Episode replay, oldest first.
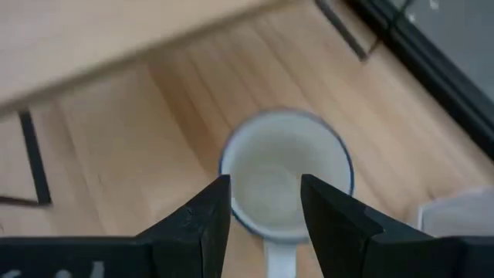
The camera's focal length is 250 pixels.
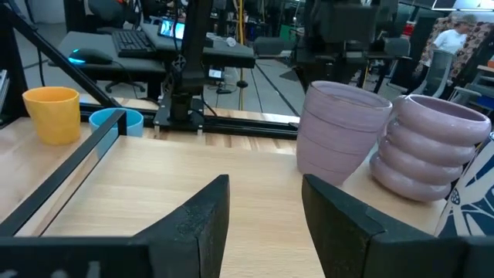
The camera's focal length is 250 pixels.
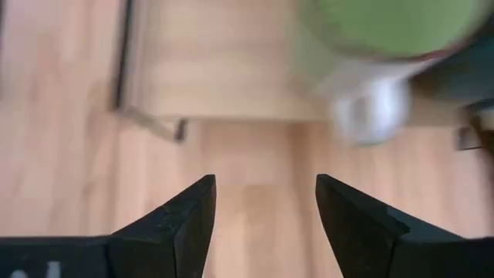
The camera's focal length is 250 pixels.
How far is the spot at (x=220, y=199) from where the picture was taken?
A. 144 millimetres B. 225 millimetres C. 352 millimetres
C.

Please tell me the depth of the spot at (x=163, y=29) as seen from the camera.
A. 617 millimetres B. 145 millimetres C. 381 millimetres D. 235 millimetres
D.

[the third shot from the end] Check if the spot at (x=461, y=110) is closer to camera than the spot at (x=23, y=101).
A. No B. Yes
A.

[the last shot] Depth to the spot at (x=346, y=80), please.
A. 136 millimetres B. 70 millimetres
A.

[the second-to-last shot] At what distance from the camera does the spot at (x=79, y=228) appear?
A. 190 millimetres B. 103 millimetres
A.

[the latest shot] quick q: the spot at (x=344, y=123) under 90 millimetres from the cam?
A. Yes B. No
B.

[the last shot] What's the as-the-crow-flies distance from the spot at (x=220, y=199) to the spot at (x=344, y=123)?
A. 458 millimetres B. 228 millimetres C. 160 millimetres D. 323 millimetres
B.

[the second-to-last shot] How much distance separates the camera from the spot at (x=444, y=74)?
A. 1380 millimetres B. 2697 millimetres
B.

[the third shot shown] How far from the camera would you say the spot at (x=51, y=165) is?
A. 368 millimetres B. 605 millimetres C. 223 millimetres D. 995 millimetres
A.

